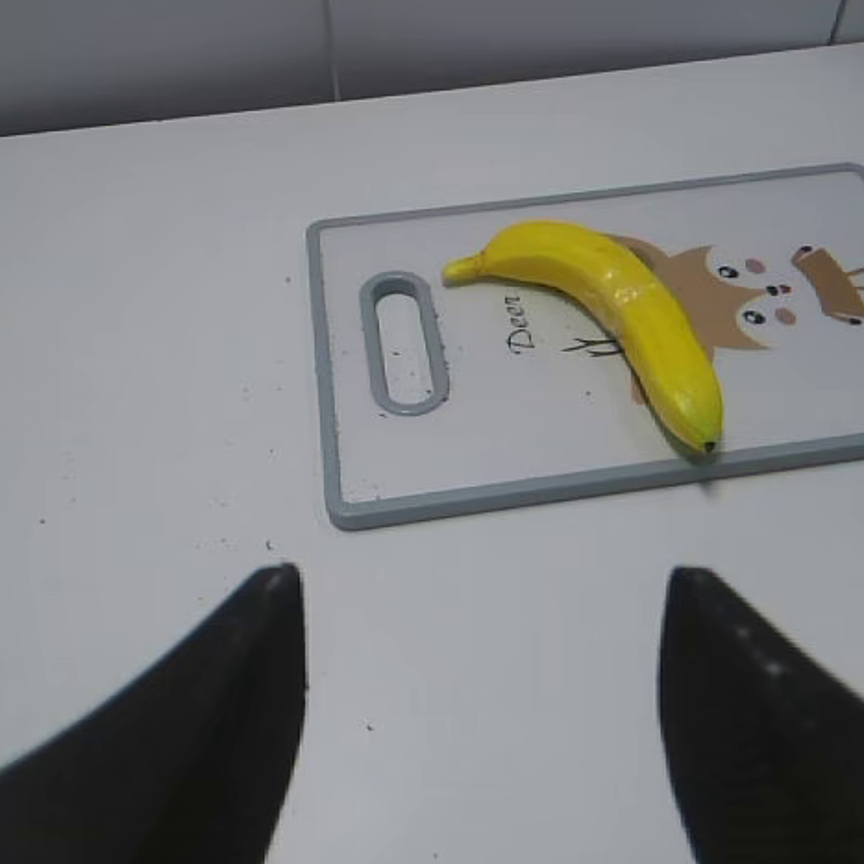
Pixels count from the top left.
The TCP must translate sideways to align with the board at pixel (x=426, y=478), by 23 millimeters to the left.
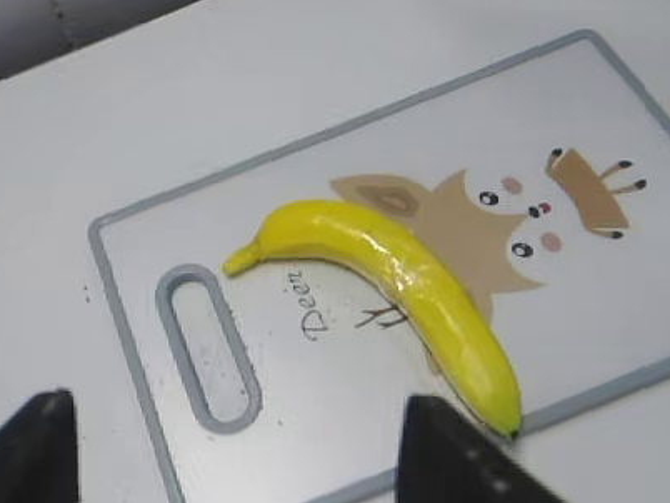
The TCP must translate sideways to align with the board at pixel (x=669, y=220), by 252 millimeters to the right.
